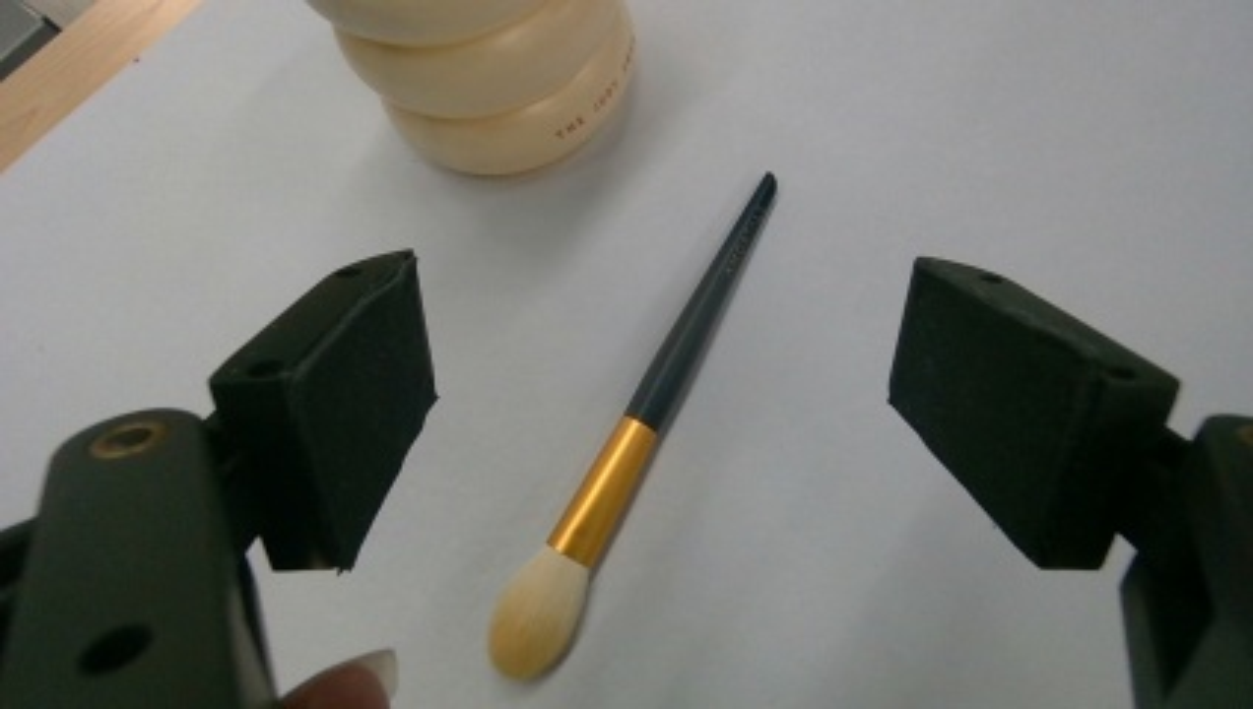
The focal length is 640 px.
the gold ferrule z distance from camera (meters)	0.19
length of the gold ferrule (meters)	0.05
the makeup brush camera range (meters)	0.18
